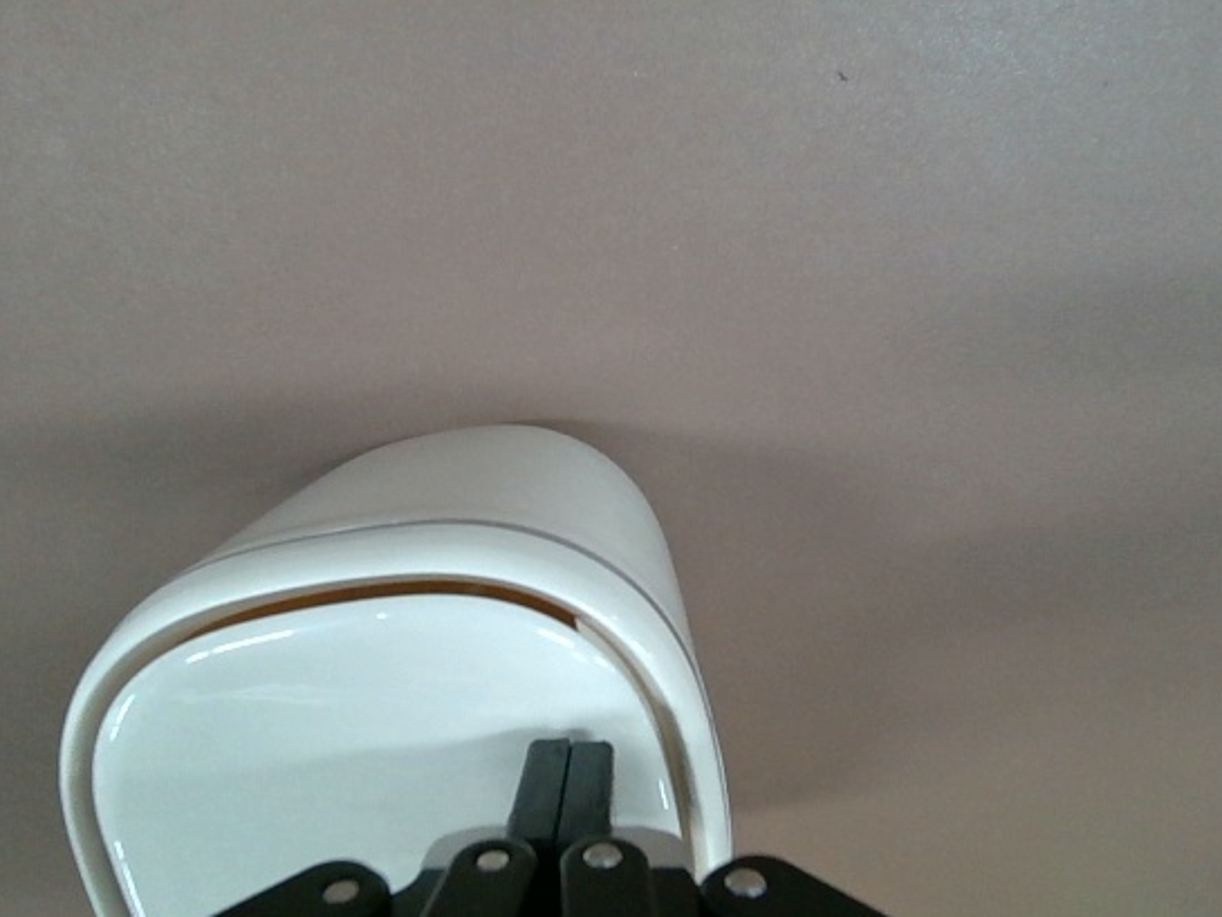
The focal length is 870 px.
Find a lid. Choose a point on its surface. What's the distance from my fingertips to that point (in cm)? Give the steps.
Where the fingertips would meet: pixel (579, 769), depth ≈ 15.5 cm
Lid: pixel (362, 729), depth ≈ 15.6 cm
Ahead = object depth - fingertip depth = 15.6 - 15.5 = 0.1 cm
Right of the fingertips ≈ -3.9 cm
Down from the fingertips ≈ -0.7 cm
Total distance = √(ahead² + right² + down²) = √(0.1² + (-3.9)² + (-0.7)²) = 4.0 cm
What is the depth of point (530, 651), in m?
0.15
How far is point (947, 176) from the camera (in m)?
0.26
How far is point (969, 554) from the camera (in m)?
0.30
